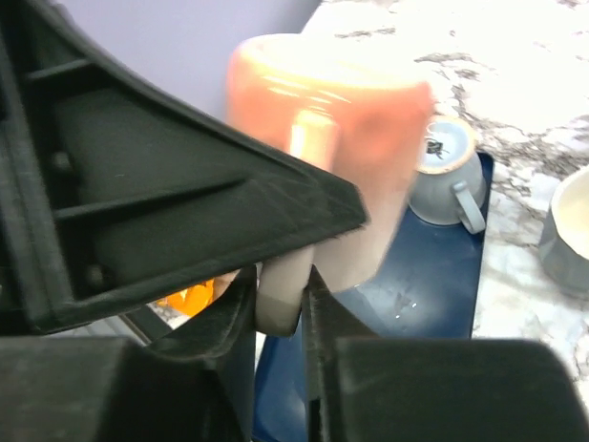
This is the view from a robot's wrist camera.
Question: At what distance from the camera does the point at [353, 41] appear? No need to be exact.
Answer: 59 centimetres.

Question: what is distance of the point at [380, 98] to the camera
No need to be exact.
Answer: 12 centimetres.

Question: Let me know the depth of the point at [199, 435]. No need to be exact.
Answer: 6 centimetres.

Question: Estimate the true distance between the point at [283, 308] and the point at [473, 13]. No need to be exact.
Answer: 57 centimetres.

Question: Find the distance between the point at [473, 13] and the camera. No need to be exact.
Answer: 52 centimetres.

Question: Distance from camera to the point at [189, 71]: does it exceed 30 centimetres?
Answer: Yep.

